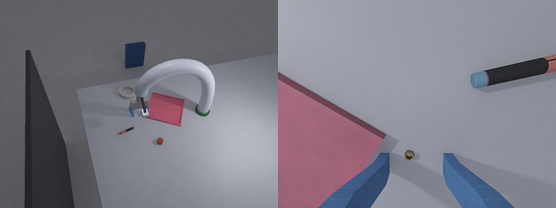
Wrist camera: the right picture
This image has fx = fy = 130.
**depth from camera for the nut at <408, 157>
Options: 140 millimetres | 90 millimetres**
140 millimetres

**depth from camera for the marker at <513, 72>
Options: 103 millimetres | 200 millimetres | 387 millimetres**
103 millimetres

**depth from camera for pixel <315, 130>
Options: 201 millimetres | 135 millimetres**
135 millimetres

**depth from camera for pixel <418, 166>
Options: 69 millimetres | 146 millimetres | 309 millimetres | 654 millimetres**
146 millimetres

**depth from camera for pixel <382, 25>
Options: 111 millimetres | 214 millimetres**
111 millimetres

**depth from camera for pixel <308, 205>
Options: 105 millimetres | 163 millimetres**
163 millimetres

